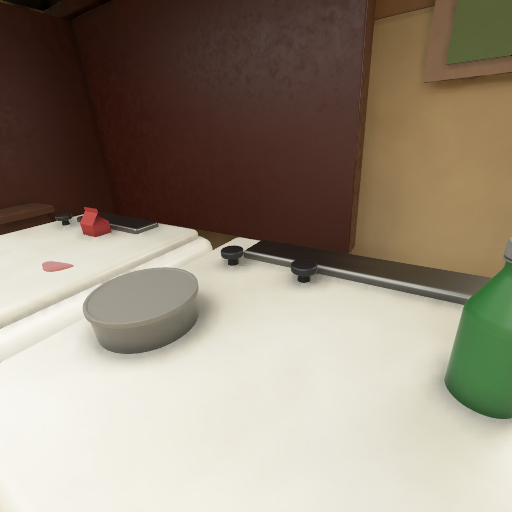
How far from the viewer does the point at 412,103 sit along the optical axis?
4.218 feet

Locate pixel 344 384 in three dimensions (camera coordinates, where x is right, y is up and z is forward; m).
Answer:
(0.111, -0.162, 0.364)

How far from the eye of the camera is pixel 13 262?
80.5 centimetres

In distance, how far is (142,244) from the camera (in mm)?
882

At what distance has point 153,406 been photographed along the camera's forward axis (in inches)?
13.77

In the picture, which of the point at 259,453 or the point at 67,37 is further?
the point at 67,37

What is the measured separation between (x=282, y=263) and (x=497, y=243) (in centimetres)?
119.9

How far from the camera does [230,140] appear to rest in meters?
1.470

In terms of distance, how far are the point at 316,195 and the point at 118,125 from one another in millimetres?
1429

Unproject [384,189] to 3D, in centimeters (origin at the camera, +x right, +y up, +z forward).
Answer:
(65.7, 34.0, 147.6)

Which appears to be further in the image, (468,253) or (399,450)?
(468,253)

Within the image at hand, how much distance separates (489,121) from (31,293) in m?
1.659

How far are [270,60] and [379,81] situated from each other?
1.689 feet

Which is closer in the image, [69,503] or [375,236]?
[69,503]

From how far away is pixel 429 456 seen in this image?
0.280 metres

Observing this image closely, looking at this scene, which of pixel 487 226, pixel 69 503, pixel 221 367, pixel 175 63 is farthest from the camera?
pixel 175 63

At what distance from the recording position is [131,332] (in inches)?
16.54

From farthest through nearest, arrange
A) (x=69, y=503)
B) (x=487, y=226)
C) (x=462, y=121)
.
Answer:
(x=487, y=226), (x=462, y=121), (x=69, y=503)

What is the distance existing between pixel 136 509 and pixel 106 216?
3.569 ft

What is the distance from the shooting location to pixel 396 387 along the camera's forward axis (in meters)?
0.355

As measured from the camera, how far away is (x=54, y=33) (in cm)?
172.2

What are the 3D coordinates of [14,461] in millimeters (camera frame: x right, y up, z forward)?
(-249, -212, 298)

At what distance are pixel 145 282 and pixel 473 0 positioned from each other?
1418 mm
